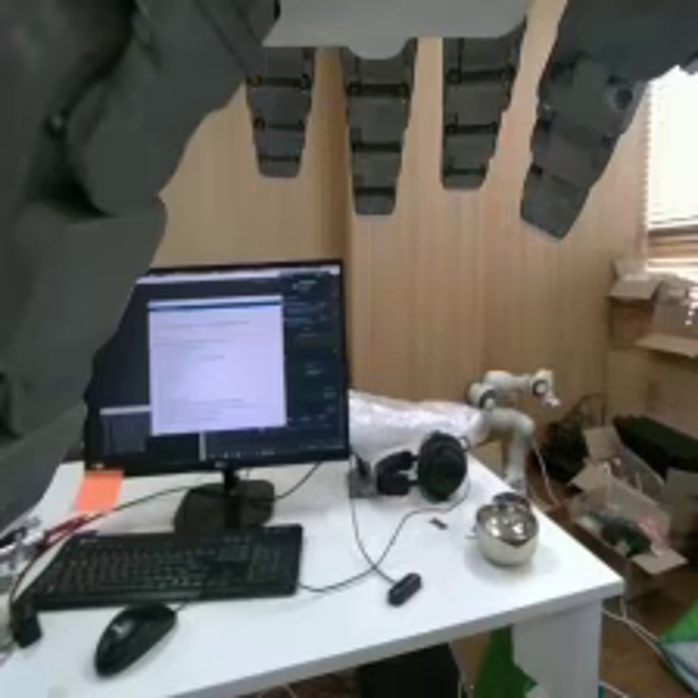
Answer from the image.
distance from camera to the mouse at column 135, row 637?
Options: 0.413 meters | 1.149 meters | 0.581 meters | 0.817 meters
0.581 meters
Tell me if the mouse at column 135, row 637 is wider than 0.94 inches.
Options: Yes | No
Yes
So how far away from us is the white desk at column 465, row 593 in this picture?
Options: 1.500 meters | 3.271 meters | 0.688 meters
0.688 meters
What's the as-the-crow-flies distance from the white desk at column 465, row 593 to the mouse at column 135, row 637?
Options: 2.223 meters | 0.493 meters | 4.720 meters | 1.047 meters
0.493 meters
